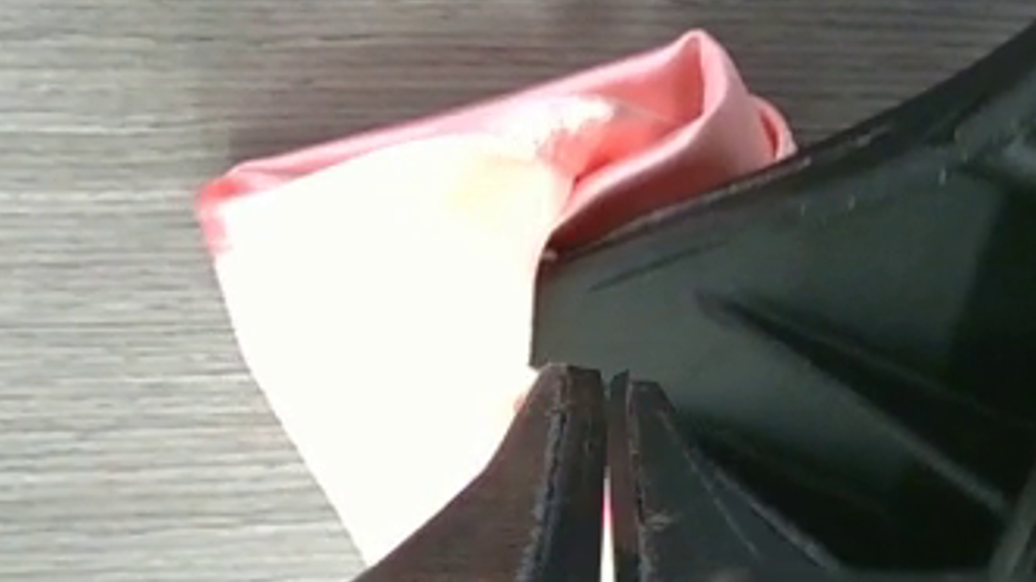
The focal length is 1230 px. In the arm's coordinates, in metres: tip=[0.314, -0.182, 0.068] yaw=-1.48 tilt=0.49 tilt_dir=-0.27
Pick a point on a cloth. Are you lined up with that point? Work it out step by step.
Cloth: at (380, 255)
Going straight down, the gripper lands at: (570, 308)
Gap right in the picture ≈ -0.026 m
Gap up in the picture ≈ 0.002 m
Picture right, in the arm's axes = (cos(yaw), sin(yaw)) = (cos(-1.48), sin(-1.48)) = (0.091, -0.996)
Picture up, in the arm's axes = (-sin(yaw), cos(yaw)) = (0.996, 0.091)
Move = gap right × picture right + gap up × picture up = -0.026 × (0.091, -0.996) + 0.002 × (0.996, 0.091) = (0.000, 0.026) m
New position = tip + move = (0.314, -0.182) + (0.000, 0.026) = (0.314, -0.156) m
Length of the move = √(0.000² + 0.026²) = 0.026 m
Lined up (within 0.02 m)? 0.026 ≥ 0.02, so no
